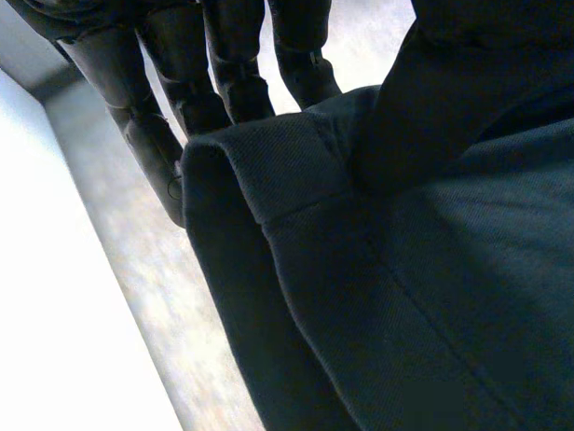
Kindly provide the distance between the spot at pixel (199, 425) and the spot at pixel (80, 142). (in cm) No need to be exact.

141

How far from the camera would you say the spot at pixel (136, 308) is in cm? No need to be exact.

164

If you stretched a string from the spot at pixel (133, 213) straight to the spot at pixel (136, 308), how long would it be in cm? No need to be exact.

44

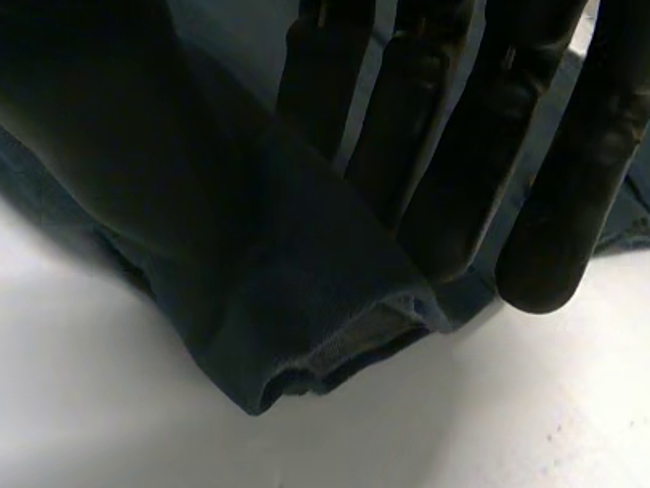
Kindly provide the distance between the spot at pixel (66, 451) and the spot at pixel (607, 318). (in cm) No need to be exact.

19

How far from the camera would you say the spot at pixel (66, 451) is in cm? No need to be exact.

12

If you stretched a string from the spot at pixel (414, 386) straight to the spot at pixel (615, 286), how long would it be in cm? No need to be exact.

12

